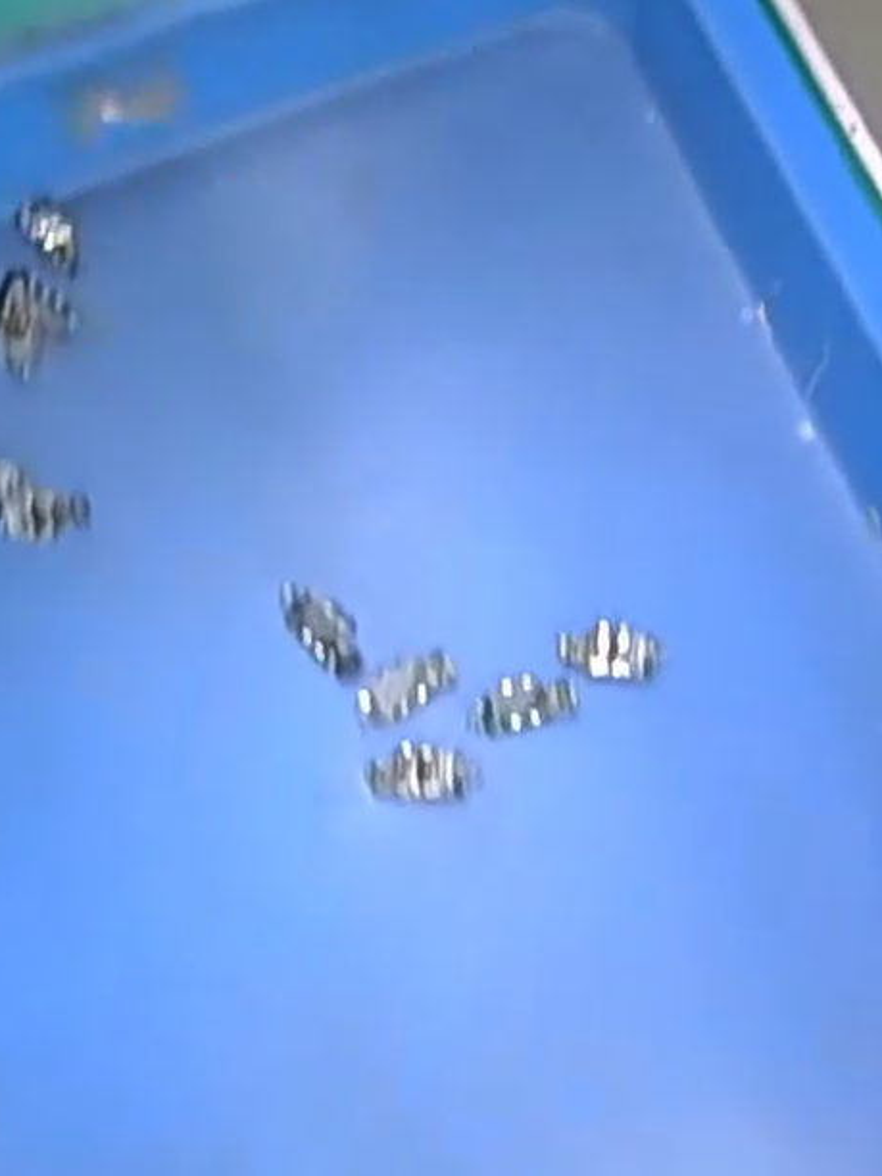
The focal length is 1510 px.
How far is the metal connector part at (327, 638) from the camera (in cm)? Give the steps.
Opposite edges: (284, 585), (363, 673)
Real span ≈ 3.0 cm
Span in pixels = √((363 - 284)² + (673 - 585)²) = 118 px
Depth = focal length × real span / span in pixels = 1510 × 3.0 / 118 = 38.4 cm
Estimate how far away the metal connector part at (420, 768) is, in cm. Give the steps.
Opposite edges: (365, 769), (476, 776)
Real span ≈ 2.7 cm
Span in pixels = √((476 - 365)² + (776 - 769)²) = 111 px
Depth = focal length × real span / span in pixels = 1510 × 2.7 / 111 = 36.7 cm
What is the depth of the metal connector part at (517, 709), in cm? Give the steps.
Opposite edges: (470, 719), (578, 698)
Real span ≈ 2.7 cm
Span in pixels = √((578 - 470)² + (719 - 698)²) = 110 px
Depth = focal length × real span / span in pixels = 1510 × 2.7 / 110 = 37.1 cm
